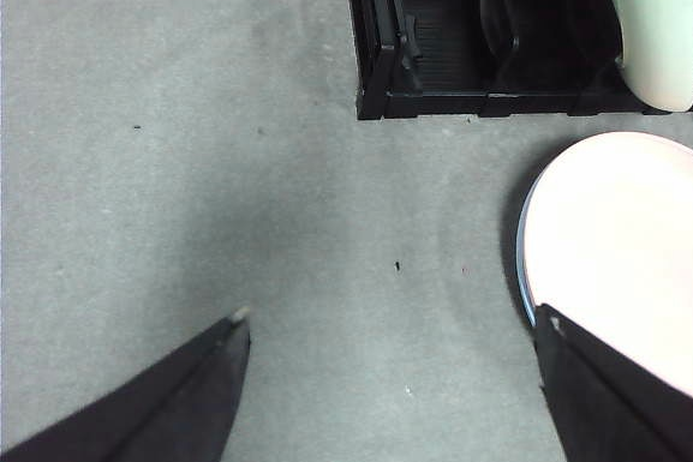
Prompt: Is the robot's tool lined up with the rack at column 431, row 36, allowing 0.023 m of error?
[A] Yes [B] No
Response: B

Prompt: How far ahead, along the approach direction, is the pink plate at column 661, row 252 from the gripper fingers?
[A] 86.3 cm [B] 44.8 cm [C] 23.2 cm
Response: C

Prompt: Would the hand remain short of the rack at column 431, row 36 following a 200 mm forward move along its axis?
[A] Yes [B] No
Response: A

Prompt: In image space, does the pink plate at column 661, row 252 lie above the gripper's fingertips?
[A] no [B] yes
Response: B

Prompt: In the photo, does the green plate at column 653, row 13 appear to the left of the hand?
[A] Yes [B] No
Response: B

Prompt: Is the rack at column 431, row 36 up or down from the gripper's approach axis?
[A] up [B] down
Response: A

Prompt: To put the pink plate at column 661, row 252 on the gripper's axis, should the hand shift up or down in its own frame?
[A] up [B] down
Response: B

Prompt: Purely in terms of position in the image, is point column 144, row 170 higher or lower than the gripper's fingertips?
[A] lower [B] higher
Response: B

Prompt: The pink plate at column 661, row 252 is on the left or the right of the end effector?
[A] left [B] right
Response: B

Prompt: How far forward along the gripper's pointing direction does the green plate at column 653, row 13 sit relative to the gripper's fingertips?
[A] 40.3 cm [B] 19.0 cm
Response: B

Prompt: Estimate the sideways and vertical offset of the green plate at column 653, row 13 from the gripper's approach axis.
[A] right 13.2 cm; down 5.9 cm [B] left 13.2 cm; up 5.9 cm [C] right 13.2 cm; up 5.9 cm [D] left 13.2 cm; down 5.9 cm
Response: C

